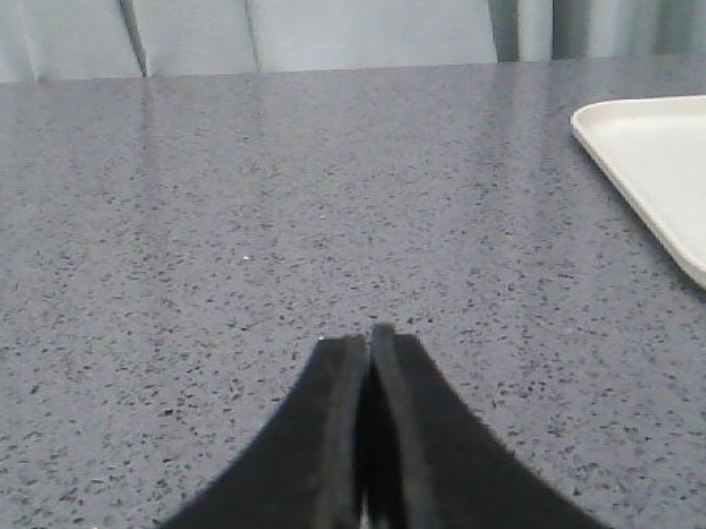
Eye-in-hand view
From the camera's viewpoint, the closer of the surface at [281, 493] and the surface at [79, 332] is the surface at [281, 493].
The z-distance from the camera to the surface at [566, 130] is 44.5 centimeters.
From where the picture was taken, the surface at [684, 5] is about 58.1 centimeters away.
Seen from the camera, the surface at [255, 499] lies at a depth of 7.1 centimeters.
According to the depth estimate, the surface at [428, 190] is 37.7 centimeters from the camera.
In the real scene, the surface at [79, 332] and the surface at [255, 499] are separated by 23.0 centimeters, point to point.
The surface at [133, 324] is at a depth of 28.5 centimeters.
